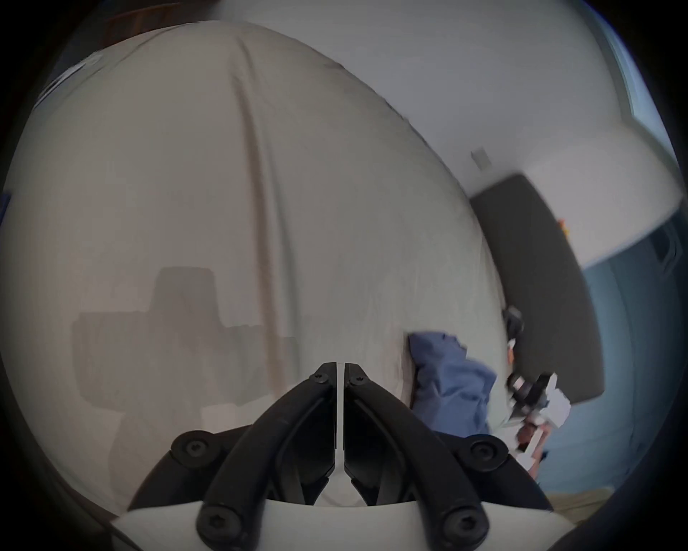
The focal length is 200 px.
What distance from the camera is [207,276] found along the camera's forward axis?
0.136 metres

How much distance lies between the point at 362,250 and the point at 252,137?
21.7 centimetres

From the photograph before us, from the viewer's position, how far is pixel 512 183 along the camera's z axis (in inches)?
39.21

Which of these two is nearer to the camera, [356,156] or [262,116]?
[262,116]

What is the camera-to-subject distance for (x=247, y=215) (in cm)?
17.5

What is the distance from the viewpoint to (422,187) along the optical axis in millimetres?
623

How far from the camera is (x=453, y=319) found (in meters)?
0.420

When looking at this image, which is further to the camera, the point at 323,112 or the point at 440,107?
the point at 440,107

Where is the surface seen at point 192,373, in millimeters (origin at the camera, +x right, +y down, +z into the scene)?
(-106, 67, 106)

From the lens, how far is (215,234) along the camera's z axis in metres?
0.149

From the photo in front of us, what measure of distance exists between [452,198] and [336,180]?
0.943 metres

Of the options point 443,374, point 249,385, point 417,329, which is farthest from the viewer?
point 417,329

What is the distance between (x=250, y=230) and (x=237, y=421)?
0.531 feet

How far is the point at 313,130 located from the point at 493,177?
4.959 ft

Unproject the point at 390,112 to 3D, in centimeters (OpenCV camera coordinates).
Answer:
(25.2, -90.5, 87.0)

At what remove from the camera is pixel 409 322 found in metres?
0.297

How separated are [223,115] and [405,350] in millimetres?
411

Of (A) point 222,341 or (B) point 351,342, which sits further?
(B) point 351,342

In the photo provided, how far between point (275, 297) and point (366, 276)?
0.131 meters

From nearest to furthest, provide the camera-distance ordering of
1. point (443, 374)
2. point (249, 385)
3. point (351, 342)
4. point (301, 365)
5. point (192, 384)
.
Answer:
1. point (192, 384)
2. point (249, 385)
3. point (301, 365)
4. point (351, 342)
5. point (443, 374)

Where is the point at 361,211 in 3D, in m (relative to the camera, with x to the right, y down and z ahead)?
(0.027, -0.104, 0.313)

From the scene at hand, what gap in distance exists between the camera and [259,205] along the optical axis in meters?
0.189

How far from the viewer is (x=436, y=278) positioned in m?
0.422
